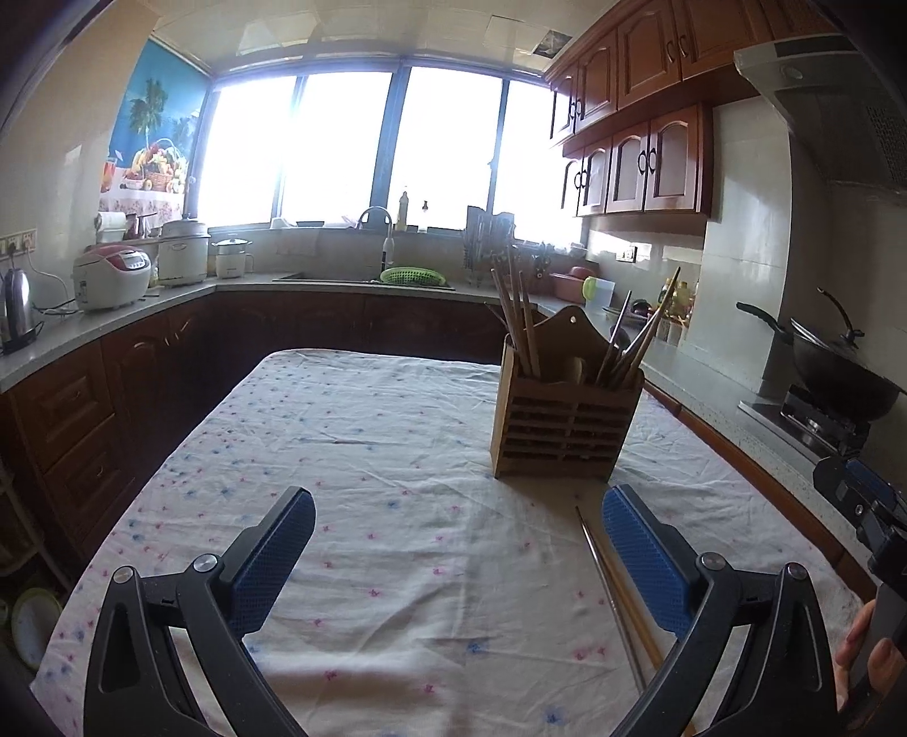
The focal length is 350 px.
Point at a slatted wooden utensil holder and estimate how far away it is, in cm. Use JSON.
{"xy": [552, 428], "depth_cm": 35.3}
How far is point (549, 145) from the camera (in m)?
1.66
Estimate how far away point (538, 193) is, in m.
1.92
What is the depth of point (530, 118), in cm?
171.2
